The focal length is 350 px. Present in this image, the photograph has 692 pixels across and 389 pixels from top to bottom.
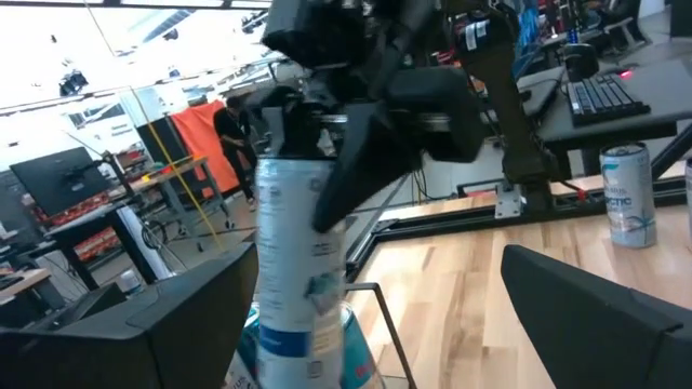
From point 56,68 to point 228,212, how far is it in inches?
105.28

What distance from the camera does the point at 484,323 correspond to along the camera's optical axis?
1.664ft

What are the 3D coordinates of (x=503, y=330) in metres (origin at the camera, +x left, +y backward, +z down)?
(-0.214, -0.483, 0.184)

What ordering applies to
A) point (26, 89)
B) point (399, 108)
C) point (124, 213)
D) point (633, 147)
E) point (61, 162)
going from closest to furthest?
point (399, 108) → point (633, 147) → point (61, 162) → point (124, 213) → point (26, 89)

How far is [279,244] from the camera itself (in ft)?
0.689

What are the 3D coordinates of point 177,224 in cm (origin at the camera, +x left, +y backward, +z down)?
(231.4, -471.7, 35.9)

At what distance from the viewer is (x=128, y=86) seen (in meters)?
4.600

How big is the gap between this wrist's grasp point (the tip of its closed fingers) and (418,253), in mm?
665

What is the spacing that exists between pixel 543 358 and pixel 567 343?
11 millimetres

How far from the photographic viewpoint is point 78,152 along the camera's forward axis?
2.917 meters

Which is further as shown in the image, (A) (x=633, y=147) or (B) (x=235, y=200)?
(B) (x=235, y=200)

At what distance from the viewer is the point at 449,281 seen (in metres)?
0.628

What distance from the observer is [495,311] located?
519mm

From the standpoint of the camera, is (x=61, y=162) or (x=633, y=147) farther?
(x=61, y=162)

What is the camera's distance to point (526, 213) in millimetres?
707

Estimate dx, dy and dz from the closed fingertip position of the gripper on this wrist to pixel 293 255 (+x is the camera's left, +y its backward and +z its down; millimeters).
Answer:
(43, -100, 15)

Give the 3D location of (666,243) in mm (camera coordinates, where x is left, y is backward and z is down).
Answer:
(-479, -523, 69)

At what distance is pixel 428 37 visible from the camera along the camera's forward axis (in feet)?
0.879

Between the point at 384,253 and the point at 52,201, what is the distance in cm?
293.0

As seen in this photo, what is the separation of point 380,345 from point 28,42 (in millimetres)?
5504

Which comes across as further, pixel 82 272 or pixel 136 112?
pixel 136 112

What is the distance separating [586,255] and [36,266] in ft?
10.784

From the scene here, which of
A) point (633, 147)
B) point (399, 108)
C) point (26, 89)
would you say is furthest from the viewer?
point (26, 89)

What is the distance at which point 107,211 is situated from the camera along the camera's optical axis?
2959 millimetres

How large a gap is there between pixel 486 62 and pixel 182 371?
559 millimetres

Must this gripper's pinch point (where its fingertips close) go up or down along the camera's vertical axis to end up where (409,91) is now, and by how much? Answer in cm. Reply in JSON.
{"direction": "up", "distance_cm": 7.6}

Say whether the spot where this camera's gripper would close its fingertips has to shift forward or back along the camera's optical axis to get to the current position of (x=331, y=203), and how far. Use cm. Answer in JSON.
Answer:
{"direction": "forward", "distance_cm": 9.8}
